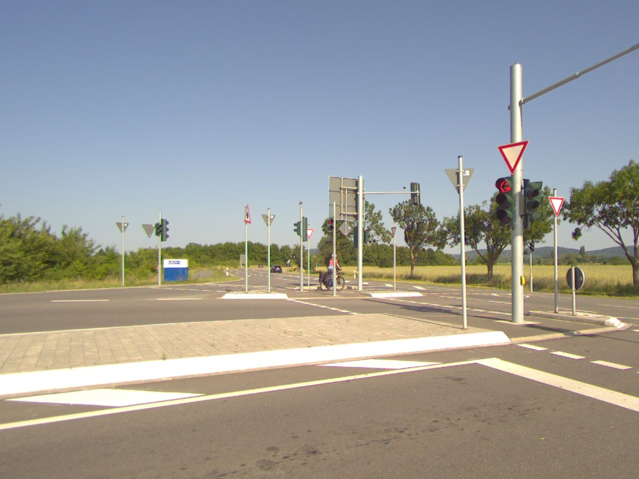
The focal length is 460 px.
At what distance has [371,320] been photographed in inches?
364

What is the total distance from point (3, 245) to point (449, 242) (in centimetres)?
3959

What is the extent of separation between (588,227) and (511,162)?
30.5 metres

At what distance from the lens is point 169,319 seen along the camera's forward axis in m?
9.25

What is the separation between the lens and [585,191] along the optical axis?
106 ft

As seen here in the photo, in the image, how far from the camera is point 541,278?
39105 mm

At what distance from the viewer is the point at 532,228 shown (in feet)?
131

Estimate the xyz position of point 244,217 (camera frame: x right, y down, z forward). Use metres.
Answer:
(-2.89, -0.83, 18.15)

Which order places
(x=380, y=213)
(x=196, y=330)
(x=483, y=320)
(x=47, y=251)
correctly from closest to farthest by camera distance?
(x=196, y=330), (x=483, y=320), (x=47, y=251), (x=380, y=213)

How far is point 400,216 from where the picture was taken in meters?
61.2

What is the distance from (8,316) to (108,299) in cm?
371

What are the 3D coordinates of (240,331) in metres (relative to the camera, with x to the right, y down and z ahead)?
(-1.33, 1.49, 7.79)

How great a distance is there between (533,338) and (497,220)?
365 centimetres

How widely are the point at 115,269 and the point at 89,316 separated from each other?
3192cm

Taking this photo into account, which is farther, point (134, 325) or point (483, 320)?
point (483, 320)

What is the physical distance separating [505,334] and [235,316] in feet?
18.3

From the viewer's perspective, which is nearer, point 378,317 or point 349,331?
point 349,331

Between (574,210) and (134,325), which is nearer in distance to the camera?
(134,325)

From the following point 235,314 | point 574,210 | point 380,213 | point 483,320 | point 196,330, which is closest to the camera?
point 196,330

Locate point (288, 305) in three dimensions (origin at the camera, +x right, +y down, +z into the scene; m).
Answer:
(-0.90, 1.90, 13.80)

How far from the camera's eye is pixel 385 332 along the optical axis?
25.3 feet

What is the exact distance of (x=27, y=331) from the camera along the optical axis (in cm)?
754

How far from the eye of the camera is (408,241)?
59.2 m
